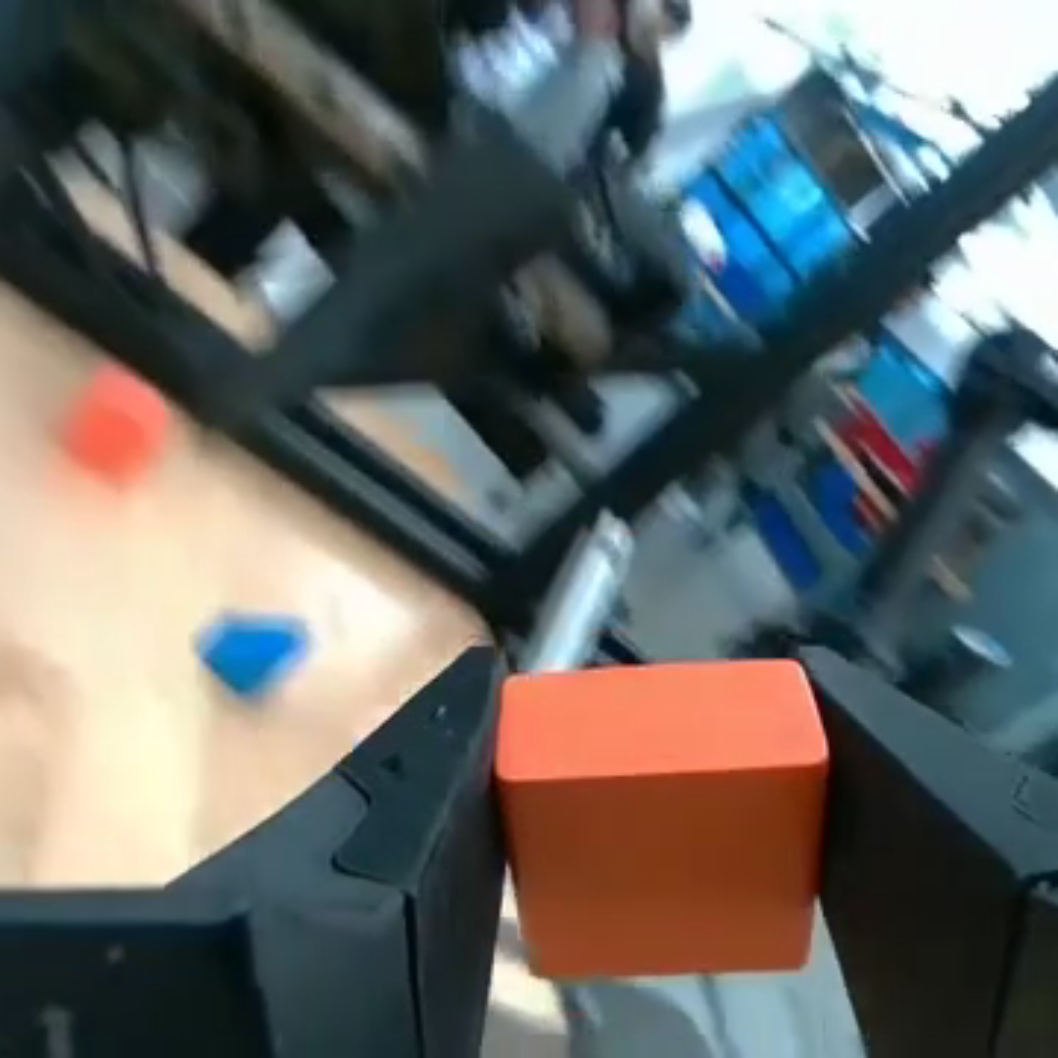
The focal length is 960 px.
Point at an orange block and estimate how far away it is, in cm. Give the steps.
Position in the image: (662, 803)
Opposite edges: (503, 826), (823, 813)
Size in the image = √((823 - 503)² + (826 - 813)²) = 320 px
Real size ≈ 3.0 cm
Distance = focal length × real size / size in the image = 960 × 3.0 / 320 = 9.0 cm
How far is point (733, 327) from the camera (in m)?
0.53
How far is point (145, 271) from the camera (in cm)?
49.2
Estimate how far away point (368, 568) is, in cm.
52.9
